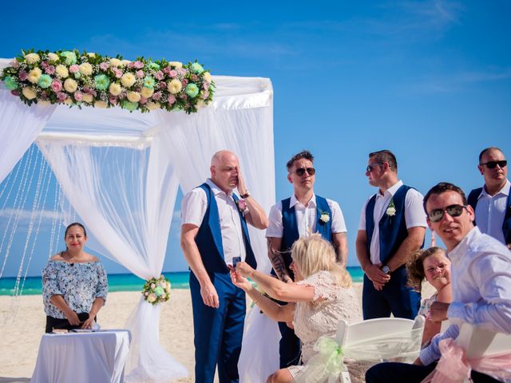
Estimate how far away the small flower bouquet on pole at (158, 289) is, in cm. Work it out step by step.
Edges: (156, 277), (156, 304)
Real span: about 27.3 cm
Apparent span = 304 - 277 = 27 px
Focal length: about 610 px
Distance = focal length * real span / apparent span = 610 * 27.3 / 27 = 616.8 cm
